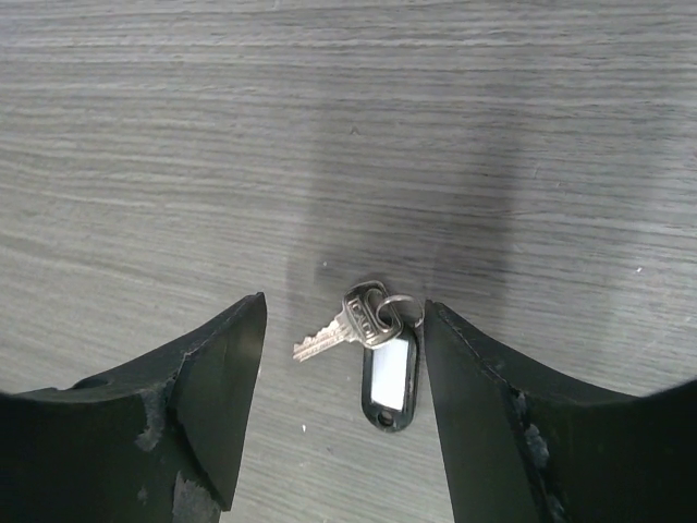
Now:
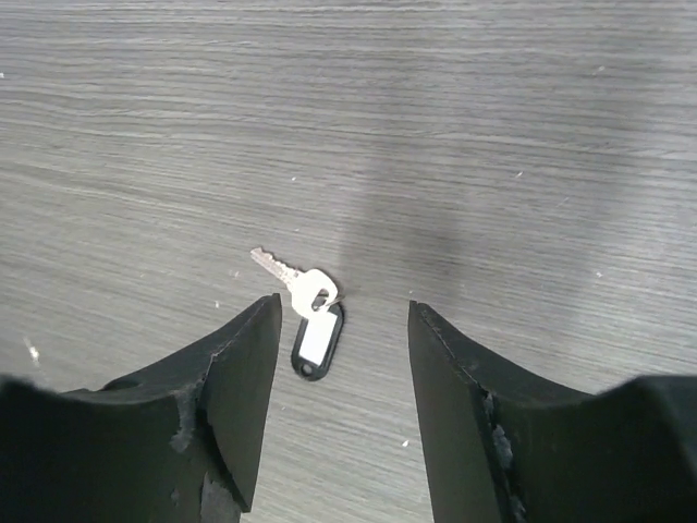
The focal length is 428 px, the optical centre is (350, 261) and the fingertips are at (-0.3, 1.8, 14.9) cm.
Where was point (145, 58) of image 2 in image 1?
[124, 108]
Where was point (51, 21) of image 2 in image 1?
[5, 61]
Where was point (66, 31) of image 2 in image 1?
[24, 73]
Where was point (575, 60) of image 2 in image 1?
out of view
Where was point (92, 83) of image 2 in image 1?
[63, 138]
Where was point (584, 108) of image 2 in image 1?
out of view
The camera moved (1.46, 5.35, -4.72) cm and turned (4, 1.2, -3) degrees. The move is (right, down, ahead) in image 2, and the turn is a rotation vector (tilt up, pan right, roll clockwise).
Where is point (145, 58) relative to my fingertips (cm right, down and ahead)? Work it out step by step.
In image 1: (124, 108)
Lens distortion: small
With the camera's turn undone = (124, 108) rotated by (-4, -1.2, 3) degrees = (125, 128)
Disparity in y = 128 - 58 = 70 px
Pixels from centre = 128 - 261 = -133 px
Depth = (focal length * move down - pixels from centre * move ahead) / disparity = (428 * 5.35 - (-133) * (-4.72)) / 70 = (2289.8 - 627.76) / 70 = 1662.04 / 70 = 23.7 cm
Right of the camera ~ -11.5 cm
Down from the camera ~ -11.4 cm
Offset = (right, down, depth) - fingertips = (-11.5, -11.4, 23.7) - (-0.3, 1.8, 14.9) = (-11.2, -13.2, 8.8) cm
Would closing now pinch that exact spot? no
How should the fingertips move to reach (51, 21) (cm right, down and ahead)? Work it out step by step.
In image 1: (5, 61)
Lens distortion: small
With the camera's turn undone = (5, 61) rotated by (-4, -1.2, 3) degrees = (11, 76)
Disparity in y = 76 - 21 = 55 px
Pixels from centre = 76 - 261 = -185 px
Depth = (focal length * move down - pixels from centre * move ahead) / disparity = (428 * 5.35 - (-185) * (-4.72)) / 55 = (2289.8 - 873.2) / 55 = 1416.6 / 55 = 25.8 cm
Right of the camera ~ -18.2 cm
Down from the camera ~ -14.6 cm
Offset = (right, down, depth) - fingertips = (-18.2, -14.6, 25.8) - (-0.3, 1.8, 14.9) = (-17.9, -16.4, 10.9) cm
Would closing now pinch that exact spot? no
